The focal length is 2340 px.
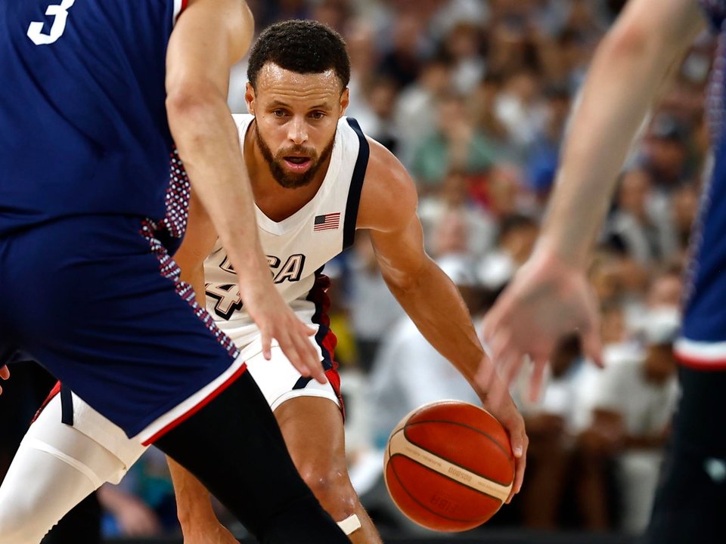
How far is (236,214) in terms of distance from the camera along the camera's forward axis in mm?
5374

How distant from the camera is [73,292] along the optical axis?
5392mm

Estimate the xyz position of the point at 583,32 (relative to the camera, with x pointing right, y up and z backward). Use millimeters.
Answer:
(2325, 2532, -24698)

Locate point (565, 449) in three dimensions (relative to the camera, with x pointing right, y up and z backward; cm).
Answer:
(128, -112, -1483)

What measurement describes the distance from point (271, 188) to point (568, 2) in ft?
55.9

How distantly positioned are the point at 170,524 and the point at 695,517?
10357 millimetres

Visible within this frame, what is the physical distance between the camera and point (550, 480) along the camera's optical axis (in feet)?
48.2

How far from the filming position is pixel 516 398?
47.3 feet

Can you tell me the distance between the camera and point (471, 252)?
58.7 ft

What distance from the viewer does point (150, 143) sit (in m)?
5.72

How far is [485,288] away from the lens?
15.2 metres

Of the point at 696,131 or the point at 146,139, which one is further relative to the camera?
the point at 696,131

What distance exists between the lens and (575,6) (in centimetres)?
2517

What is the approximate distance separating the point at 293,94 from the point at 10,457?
186 centimetres

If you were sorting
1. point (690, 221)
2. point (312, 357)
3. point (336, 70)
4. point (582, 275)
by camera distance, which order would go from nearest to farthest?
point (582, 275) < point (312, 357) < point (336, 70) < point (690, 221)

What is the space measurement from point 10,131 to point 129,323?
21.9 inches

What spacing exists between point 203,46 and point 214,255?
3.14m

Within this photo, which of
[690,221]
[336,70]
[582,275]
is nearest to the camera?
[582,275]

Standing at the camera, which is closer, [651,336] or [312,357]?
[312,357]

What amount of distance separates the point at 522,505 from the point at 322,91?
264 inches

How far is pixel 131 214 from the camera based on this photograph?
563 cm

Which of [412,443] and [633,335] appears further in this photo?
[633,335]

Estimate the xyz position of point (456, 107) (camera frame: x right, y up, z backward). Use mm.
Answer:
(825, 1453, -20691)
